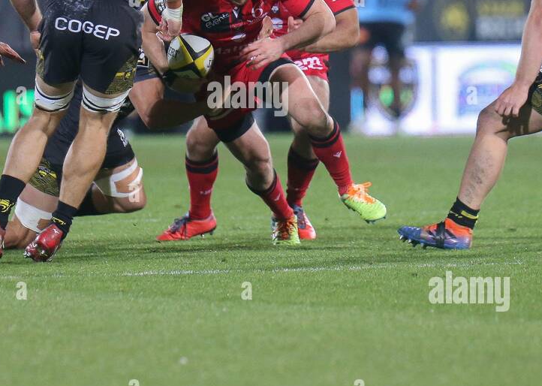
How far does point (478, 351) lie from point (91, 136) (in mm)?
2635

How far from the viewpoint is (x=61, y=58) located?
6.05 m

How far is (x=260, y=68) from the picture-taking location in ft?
22.6

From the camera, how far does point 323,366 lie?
3.94m

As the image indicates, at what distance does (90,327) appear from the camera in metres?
4.56

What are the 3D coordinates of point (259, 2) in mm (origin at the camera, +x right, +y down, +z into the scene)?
(-61, -1002, 6910)

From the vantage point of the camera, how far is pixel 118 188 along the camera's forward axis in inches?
287

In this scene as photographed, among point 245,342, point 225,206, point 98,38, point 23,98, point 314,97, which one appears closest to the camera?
point 245,342

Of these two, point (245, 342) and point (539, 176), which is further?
point (539, 176)

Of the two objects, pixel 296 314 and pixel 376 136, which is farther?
pixel 376 136

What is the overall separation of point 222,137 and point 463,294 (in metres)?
2.23

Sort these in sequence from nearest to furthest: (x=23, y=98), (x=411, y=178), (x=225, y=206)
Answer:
1. (x=225, y=206)
2. (x=411, y=178)
3. (x=23, y=98)

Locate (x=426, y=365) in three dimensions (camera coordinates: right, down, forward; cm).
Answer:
(46, 51, 397)

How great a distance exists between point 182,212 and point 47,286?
3.36m

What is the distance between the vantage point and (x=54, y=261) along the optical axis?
20.8 ft

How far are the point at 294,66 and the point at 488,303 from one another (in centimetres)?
239

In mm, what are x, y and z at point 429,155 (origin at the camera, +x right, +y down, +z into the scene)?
(1663, -390, 13841)

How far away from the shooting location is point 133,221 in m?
8.36

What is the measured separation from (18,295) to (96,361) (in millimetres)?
1280

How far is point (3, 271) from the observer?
5964 mm

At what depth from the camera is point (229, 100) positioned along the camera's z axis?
272 inches

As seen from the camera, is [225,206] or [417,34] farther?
[417,34]

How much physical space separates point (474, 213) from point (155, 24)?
188 cm
